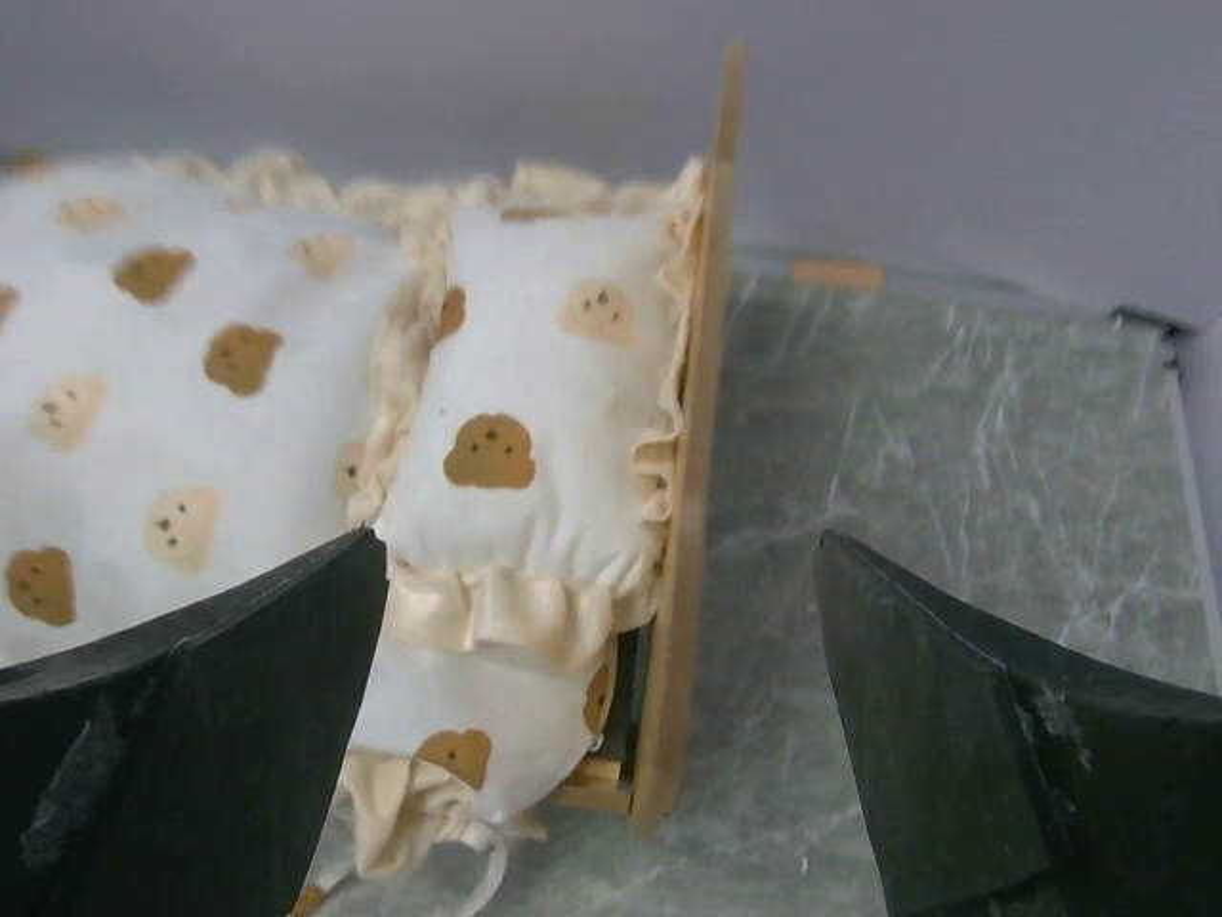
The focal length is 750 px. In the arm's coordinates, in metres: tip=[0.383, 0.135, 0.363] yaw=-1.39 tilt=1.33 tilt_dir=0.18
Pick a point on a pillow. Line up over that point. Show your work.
Pillow: at (188, 325)
Going straight down, the gripper lands at: (626, 715)
Error right in the image ~ -0.214 m
Error up in the image ~ 0.168 m
Image right, in the arm's axes = (cos(yaw), sin(yaw)) = (cos(-1.39), sin(-1.39)) = (0.180, -0.984)
Image up, in the arm's axes = (-sin(yaw), cos(yaw)) = (0.984, 0.180)
Move = error right * image right + error up * image up = -0.214 * (0.180, -0.984) + 0.168 * (0.984, 0.180) = (0.127, 0.241) m
New position = tip + move = (0.383, 0.135) + (0.127, 0.241) = (0.510, 0.376) m
Length of the move = sqrt(0.127**2 + 0.241**2) = 0.272 m
Lined up to begin with (within 0.02 m)? 0.272 >= 0.02, so no
